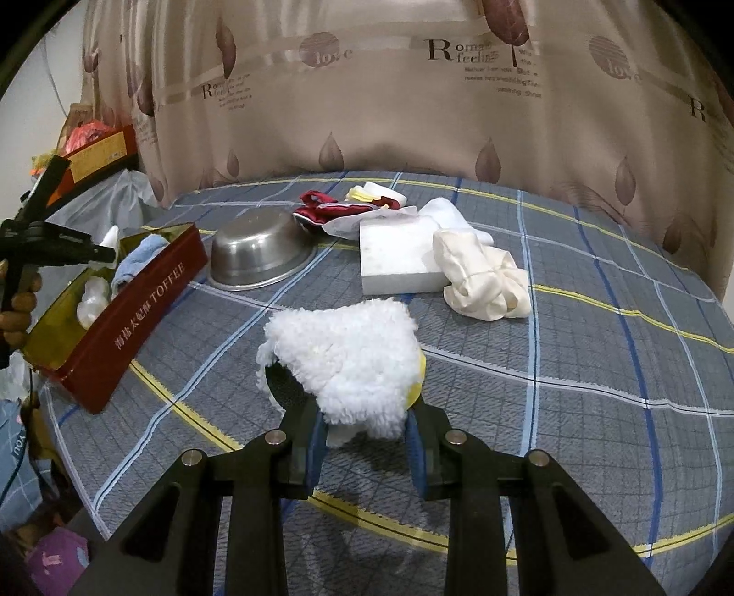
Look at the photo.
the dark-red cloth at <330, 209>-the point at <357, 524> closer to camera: the point at <357, 524>
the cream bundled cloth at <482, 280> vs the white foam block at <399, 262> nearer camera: the cream bundled cloth
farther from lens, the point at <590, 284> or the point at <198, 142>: the point at <198, 142>
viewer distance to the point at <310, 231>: 303 millimetres
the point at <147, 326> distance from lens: 204 millimetres
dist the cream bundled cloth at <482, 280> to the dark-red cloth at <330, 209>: 173 millimetres
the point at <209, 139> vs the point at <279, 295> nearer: the point at <279, 295>
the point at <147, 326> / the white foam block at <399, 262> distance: 233 millimetres
